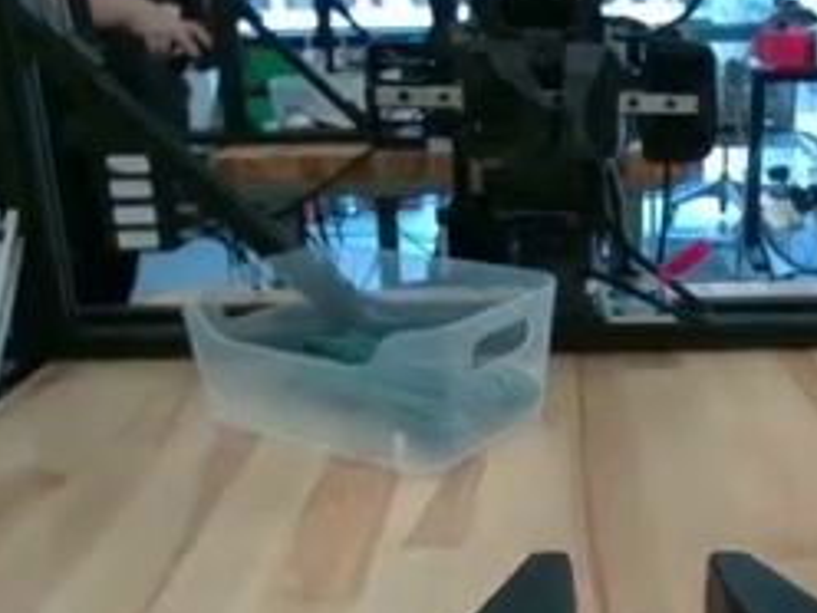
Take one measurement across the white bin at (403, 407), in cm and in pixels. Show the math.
True span ≈ 20.5 cm
Edges: (192, 343), (546, 378)
Apparent span = √((546 − 192)² + (378 − 343)²) = 356 px
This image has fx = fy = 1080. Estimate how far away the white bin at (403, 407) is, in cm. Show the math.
Depth = focal length × true span ÷ apparent span = 1080 × 20.5 ÷ 356 = 62.2 cm
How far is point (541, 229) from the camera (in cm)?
72.6
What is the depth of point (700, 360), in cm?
73.1
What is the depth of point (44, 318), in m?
0.746
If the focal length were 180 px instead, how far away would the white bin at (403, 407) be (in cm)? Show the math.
Depth = focal length × true span ÷ apparent span = 180 × 20.5 ÷ 356 = 10.4 cm
